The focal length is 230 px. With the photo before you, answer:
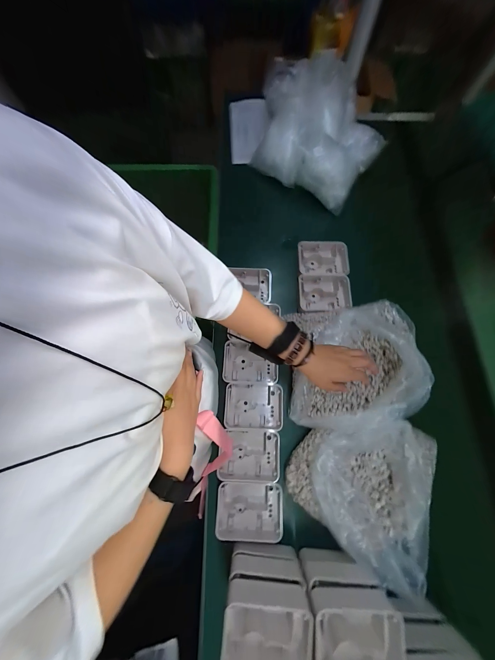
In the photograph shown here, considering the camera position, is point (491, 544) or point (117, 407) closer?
point (117, 407)

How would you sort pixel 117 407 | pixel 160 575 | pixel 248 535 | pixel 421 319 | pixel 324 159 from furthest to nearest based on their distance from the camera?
1. pixel 421 319
2. pixel 160 575
3. pixel 324 159
4. pixel 248 535
5. pixel 117 407

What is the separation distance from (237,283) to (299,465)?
395 mm

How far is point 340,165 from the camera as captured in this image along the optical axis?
1.965 feet

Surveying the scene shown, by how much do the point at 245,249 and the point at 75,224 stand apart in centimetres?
89.4

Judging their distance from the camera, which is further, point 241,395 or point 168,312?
point 241,395

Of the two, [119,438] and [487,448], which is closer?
[119,438]

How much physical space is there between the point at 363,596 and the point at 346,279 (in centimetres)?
61.0

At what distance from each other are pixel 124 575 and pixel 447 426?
0.953 meters

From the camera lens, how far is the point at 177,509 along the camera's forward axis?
761mm

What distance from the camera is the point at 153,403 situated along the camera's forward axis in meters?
0.212

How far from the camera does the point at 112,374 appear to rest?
0.564ft

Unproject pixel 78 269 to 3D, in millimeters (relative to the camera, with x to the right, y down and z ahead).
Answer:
(-108, -39, 149)

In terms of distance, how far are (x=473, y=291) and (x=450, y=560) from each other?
816 millimetres

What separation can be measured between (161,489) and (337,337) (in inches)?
15.28

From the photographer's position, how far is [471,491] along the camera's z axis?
69.8 centimetres

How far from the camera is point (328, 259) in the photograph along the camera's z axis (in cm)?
63.5

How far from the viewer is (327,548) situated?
471 mm

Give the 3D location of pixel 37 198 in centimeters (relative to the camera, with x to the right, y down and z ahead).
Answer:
(-11.9, -7.5, 13.2)

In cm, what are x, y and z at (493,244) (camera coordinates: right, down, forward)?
(74.2, -25.7, 70.2)

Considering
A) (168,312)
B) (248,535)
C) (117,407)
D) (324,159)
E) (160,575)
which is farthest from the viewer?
(160,575)

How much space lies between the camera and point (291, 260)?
0.961 m

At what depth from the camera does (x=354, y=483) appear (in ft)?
1.504
